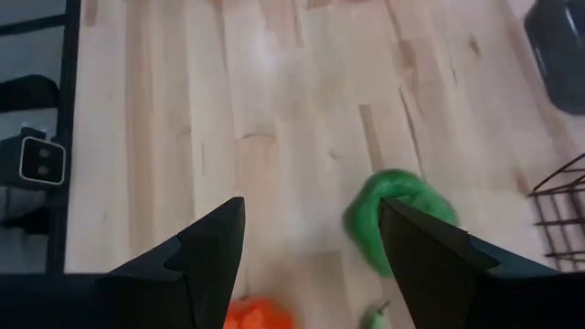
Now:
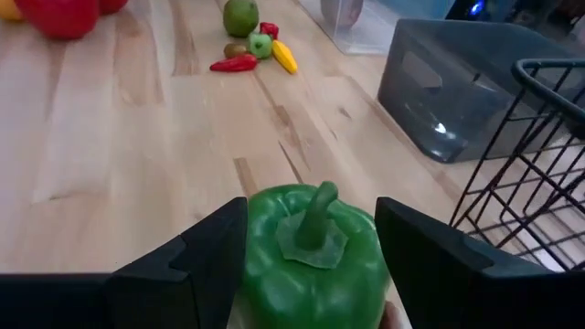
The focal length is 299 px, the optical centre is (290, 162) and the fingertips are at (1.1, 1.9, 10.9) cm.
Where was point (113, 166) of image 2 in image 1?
[275, 113]
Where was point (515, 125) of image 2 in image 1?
out of view
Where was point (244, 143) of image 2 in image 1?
[369, 90]
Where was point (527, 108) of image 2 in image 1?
out of view
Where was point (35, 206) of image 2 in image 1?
[237, 142]
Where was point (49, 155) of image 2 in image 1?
[235, 102]
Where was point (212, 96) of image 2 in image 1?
[343, 32]
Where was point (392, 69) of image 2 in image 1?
out of view
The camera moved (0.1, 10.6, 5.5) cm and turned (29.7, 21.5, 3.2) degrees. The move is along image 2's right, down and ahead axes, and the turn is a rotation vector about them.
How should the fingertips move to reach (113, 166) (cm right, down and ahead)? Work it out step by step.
Same point in image 1: (275, 113)
Lens distortion: small
Without the rotation = (275, 113) rotated by (-29.7, -21.5, -3.2) degrees = (149, 283)
Shift in y = 283 − 166 = 117 px
Pixels from centre = 283 − 162 = 121 px
Depth = (focal length × move down − pixels from centre × move ahead) / shift = (299 × 10.6 − 121 × 5.5) / 117 = (3169.4 − 665.5) / 117 = 2503.9 / 117 = 21.4 cm
Right of the camera = (x − centre x) × depth / focal length = (113 − 290) × 21.4 / 299 = -12.7 cm
Down from the camera = (y − centre y) × depth / focal length = (166 − 162) × 21.4 / 299 = 0.3 cm
Offset = (right, down, depth) − fingertips = (-12.7, 0.3, 21.4) − (1.1, 1.9, 10.9) = (-13.8, -1.6, 10.5) cm
Between the fingers? no
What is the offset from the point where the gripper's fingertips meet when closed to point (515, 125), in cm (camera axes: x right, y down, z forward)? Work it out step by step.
Same point in image 1: out of view, so can't triangulate
Estimated depth ≈ 26.3 cm
Right of the camera ≈ 20.0 cm
Down from the camera ≈ -3.3 cm
Offset = (right, down, depth) − fingertips = (20.0, -3.3, 26.3) − (1.1, 1.9, 10.9) = (18.9, -5.2, 15.4) cm
Between the fingers? no
